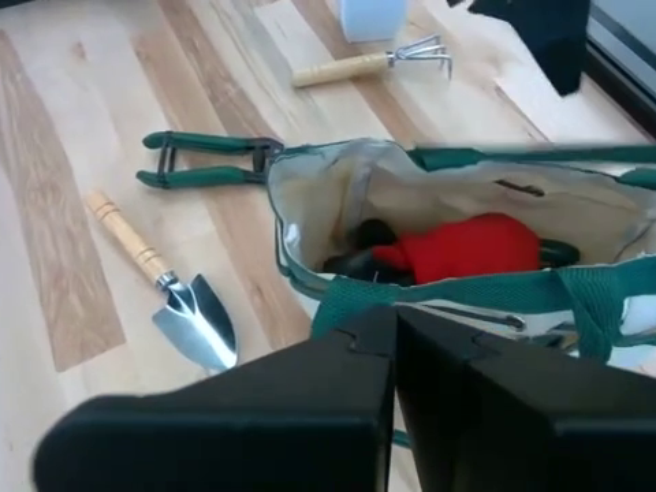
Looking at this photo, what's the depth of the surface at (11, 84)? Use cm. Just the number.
42.8
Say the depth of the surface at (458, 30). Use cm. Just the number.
47.2
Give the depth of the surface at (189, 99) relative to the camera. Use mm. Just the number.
421
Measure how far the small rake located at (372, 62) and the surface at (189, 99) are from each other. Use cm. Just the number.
17.5
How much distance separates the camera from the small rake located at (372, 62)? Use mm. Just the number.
419
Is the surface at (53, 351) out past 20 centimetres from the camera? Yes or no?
Yes
